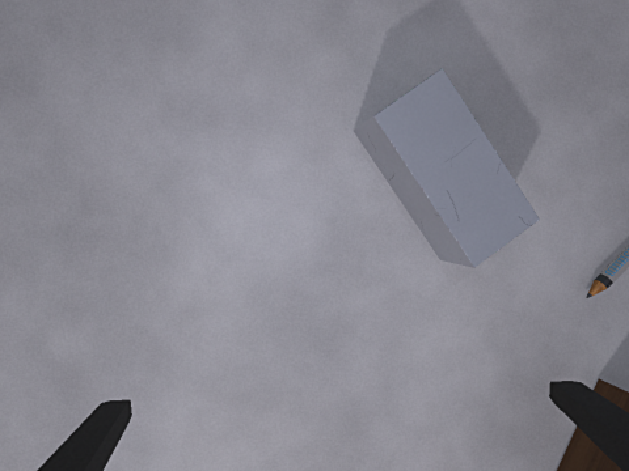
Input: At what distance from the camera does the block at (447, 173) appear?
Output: approximately 19.2 centimeters
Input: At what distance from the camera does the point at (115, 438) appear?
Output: approximately 9.2 centimeters
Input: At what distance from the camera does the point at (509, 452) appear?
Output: approximately 23.8 centimeters
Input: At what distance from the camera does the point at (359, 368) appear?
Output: approximately 22.5 centimeters
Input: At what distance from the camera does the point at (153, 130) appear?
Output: approximately 20.7 centimeters
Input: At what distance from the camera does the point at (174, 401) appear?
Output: approximately 21.3 centimeters
